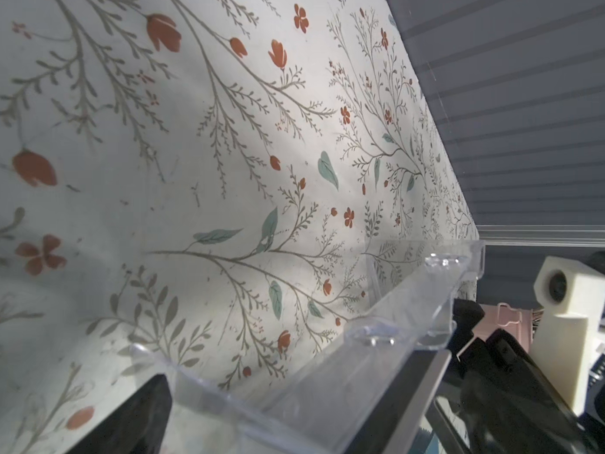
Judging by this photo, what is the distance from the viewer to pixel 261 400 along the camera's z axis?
17.3cm

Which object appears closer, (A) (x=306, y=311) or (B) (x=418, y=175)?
(A) (x=306, y=311)

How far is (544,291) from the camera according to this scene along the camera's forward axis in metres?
0.195

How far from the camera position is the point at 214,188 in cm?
15.0

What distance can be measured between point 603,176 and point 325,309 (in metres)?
0.608

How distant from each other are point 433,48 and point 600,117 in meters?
0.268

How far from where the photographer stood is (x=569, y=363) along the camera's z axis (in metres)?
0.184

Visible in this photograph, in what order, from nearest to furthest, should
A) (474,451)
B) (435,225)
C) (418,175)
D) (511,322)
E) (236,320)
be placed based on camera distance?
(474,451), (236,320), (418,175), (435,225), (511,322)

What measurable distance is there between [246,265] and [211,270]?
0.86 inches

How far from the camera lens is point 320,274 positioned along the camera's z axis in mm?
218

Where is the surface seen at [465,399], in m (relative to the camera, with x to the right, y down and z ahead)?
(0.051, 0.051, 0.091)

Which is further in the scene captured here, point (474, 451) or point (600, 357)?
point (600, 357)

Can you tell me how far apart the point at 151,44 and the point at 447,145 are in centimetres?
55.0

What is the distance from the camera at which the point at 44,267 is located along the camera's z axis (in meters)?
0.101

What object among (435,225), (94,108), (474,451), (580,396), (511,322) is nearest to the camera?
(474,451)

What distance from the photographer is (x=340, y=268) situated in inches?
9.39

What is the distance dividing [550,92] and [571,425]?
423 millimetres

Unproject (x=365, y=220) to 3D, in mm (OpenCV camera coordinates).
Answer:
(60, -5, 274)

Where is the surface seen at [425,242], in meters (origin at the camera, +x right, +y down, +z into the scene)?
(0.173, 0.021, 0.405)

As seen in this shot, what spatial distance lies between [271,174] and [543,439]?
0.513ft

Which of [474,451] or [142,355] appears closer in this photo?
[474,451]

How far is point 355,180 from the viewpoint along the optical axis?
10.17 inches

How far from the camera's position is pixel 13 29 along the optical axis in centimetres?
9.5
